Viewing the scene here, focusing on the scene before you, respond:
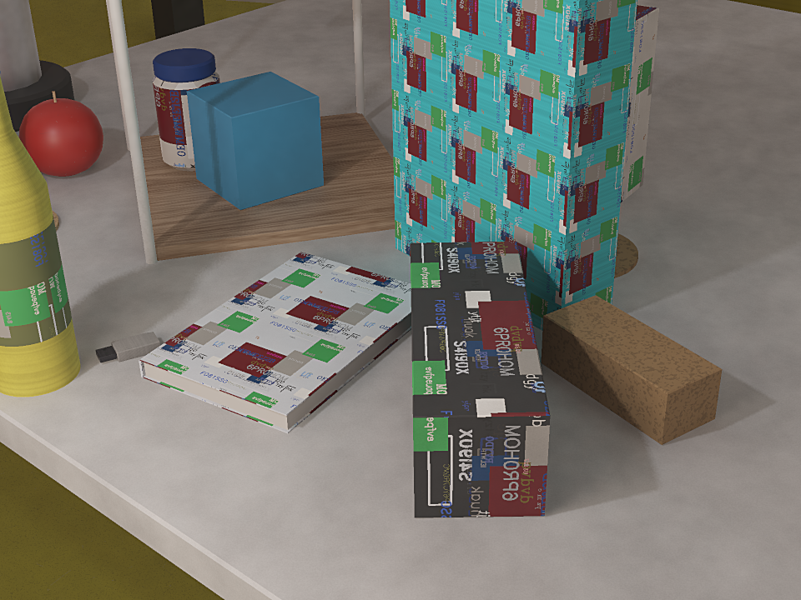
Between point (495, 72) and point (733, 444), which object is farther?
point (495, 72)

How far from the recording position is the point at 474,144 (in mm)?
836

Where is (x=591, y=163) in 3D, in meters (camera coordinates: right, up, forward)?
(0.128, 0.091, 0.779)

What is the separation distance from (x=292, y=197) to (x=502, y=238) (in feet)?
0.821

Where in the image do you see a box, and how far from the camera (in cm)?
[476,384], 65.9 cm

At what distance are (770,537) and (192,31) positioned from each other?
3.546ft

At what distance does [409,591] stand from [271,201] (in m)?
0.480

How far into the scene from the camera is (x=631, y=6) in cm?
74.3

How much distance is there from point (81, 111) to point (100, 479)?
47.7 centimetres

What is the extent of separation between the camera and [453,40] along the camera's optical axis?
0.816m

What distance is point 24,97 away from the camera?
119.3 centimetres

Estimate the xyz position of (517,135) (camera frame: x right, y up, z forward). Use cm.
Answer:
(8.0, 11.2, 79.6)

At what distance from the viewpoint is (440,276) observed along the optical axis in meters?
0.770

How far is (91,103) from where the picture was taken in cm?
127.2

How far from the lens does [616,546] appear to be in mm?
646

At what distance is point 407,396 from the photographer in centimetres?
77.6

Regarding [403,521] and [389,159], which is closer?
[403,521]

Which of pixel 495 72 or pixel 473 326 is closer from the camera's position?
pixel 473 326
